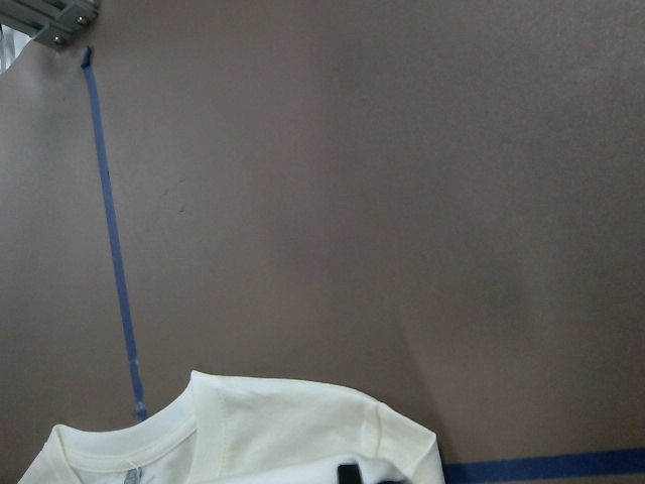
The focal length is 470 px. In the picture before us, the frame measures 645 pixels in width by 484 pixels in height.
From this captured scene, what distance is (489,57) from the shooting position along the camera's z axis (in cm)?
23.0

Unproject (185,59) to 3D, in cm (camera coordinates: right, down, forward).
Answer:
(-9.9, -13.0, 33.6)

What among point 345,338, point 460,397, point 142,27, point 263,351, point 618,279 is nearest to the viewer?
point 618,279

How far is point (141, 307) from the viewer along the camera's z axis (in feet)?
1.13

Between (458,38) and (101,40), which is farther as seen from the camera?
(101,40)

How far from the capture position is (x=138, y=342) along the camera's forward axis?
1.125 feet

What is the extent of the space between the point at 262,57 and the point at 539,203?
0.630ft

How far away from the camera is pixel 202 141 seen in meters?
0.32

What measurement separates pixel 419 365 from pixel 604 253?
100 millimetres

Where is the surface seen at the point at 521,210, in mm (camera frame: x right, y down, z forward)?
(93, -14, 219)

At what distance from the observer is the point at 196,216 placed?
322 millimetres

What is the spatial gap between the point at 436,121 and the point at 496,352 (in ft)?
0.39

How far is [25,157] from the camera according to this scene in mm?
434

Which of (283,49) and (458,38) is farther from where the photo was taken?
(283,49)

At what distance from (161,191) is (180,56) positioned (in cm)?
9.8

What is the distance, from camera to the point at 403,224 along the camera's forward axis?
0.811 ft

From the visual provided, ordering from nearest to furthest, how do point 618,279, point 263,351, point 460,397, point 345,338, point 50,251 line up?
point 618,279, point 460,397, point 345,338, point 263,351, point 50,251

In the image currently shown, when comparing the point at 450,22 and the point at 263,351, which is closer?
the point at 450,22

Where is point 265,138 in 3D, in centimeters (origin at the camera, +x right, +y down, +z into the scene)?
(-3.7, -6.5, 29.6)

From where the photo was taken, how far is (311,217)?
0.905 feet

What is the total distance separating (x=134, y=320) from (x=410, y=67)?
0.26 metres

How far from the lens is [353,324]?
0.848ft

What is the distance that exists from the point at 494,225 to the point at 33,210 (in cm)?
39.8
